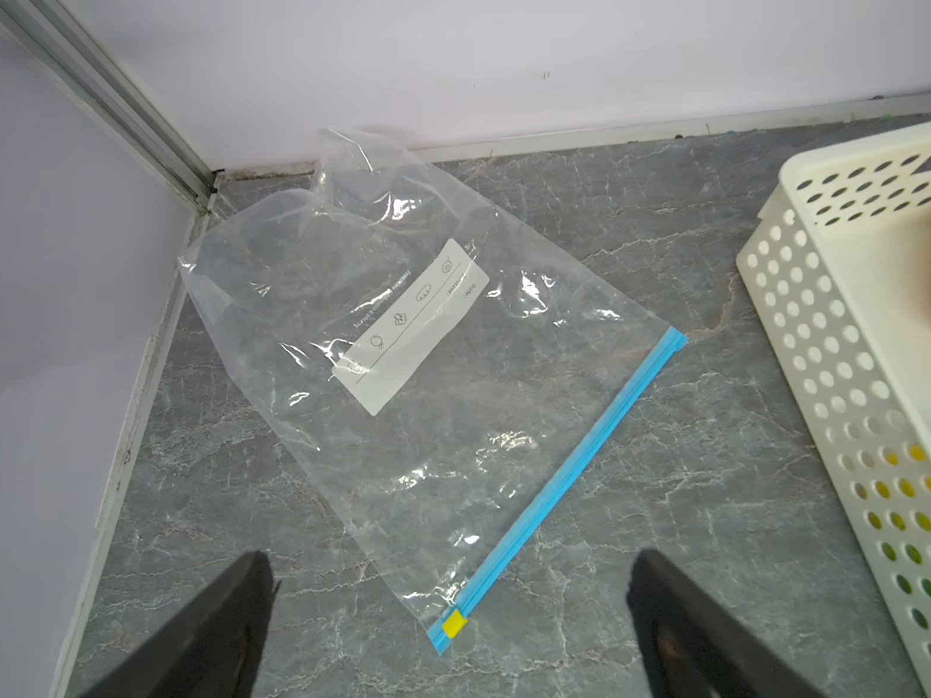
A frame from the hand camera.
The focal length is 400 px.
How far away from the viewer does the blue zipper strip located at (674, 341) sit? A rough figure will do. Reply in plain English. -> In camera coordinates, the blue zipper strip located at (674, 341) has a depth of 29 centimetres.
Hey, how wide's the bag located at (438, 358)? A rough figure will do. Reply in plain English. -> The bag located at (438, 358) has a width of 27 centimetres.
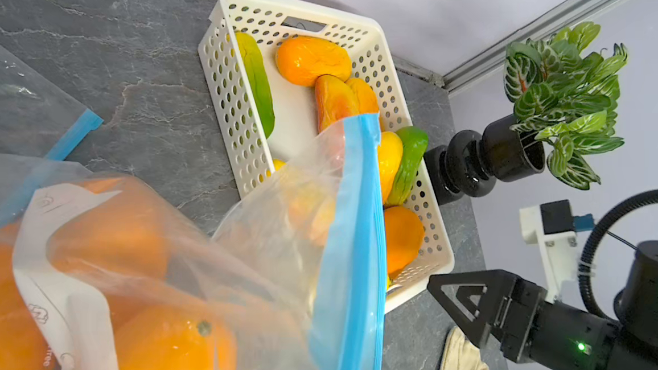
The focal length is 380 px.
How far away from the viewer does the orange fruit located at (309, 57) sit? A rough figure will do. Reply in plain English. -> In camera coordinates, the orange fruit located at (309, 57) has a depth of 48 centimetres.
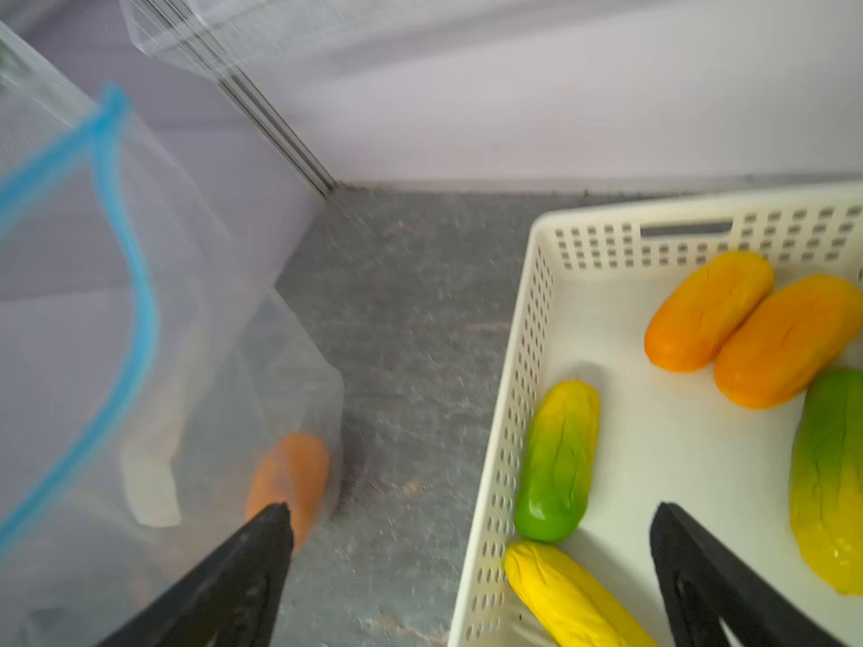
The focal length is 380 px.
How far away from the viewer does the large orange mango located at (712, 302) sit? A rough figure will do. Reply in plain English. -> In camera coordinates, the large orange mango located at (712, 302) has a depth of 29 centimetres.
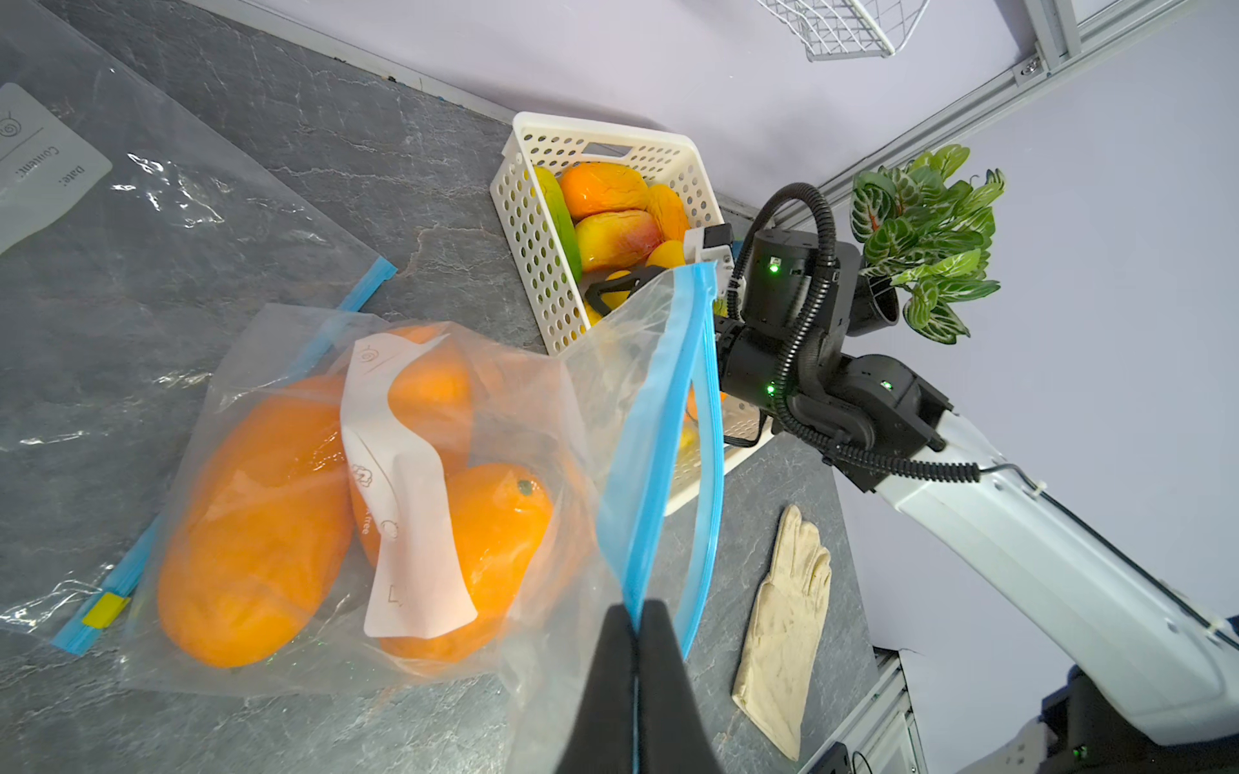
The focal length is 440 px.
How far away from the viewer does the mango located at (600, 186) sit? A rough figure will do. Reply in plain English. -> In camera coordinates, the mango located at (600, 186) has a depth of 43 centimetres.
